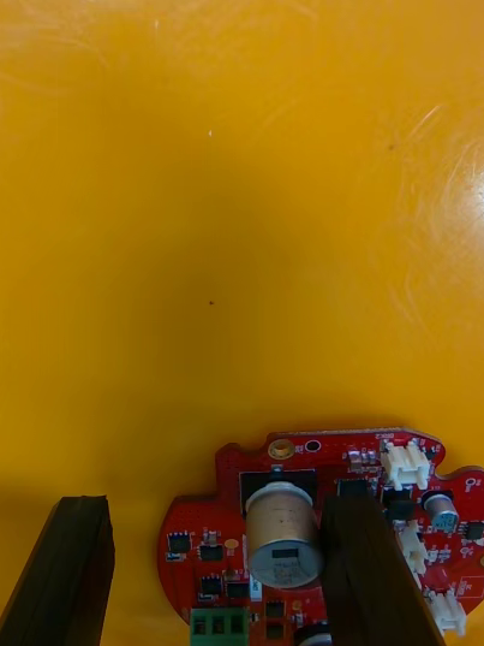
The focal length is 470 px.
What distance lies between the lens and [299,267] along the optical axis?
94 mm

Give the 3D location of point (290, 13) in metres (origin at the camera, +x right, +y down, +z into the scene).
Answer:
(0.008, -0.049, 0.072)

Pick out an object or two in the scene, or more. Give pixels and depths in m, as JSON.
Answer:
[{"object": "board", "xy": [292, 533], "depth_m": 0.099}]

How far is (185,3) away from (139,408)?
77mm

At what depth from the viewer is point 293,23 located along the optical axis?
0.073 metres

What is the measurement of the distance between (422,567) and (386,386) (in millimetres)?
44

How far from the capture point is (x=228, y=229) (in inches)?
3.44

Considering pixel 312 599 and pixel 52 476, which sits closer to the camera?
pixel 52 476

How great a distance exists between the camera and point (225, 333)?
0.322 ft

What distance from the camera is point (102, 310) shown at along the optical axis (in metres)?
0.090

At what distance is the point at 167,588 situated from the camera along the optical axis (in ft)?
0.418

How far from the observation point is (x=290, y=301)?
0.098 meters

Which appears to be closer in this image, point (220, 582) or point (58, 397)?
point (58, 397)

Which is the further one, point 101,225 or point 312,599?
point 312,599

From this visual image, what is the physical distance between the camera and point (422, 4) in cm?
7.5

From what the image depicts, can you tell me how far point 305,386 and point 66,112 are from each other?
74 mm

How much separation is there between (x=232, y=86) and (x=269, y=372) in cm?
5.8

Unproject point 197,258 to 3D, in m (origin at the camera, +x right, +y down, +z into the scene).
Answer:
(-0.008, -0.012, 0.089)
